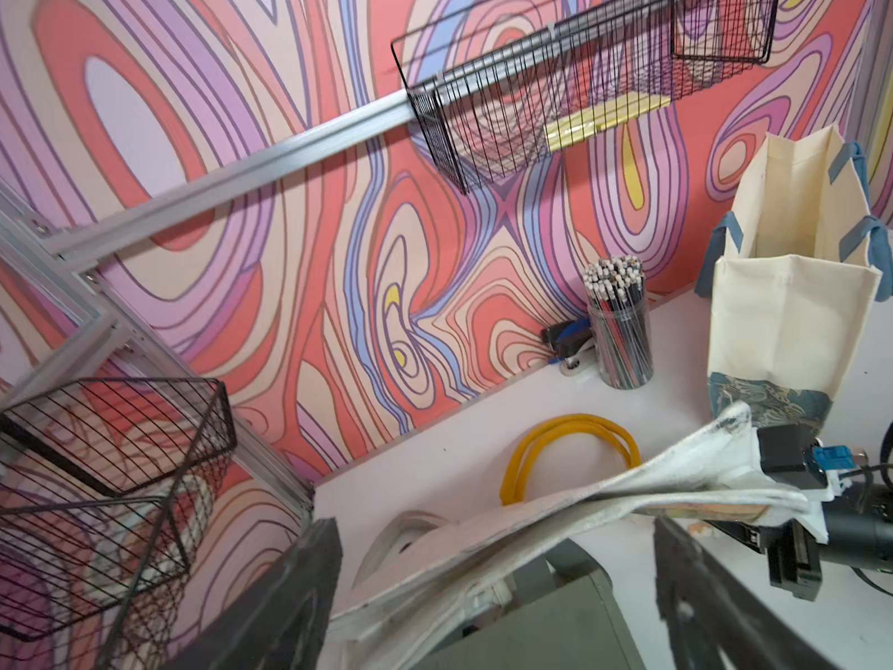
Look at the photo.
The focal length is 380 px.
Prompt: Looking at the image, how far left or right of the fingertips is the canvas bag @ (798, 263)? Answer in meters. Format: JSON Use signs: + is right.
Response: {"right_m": 0.284}

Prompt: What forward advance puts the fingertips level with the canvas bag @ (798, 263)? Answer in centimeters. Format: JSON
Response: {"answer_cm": 27.1}

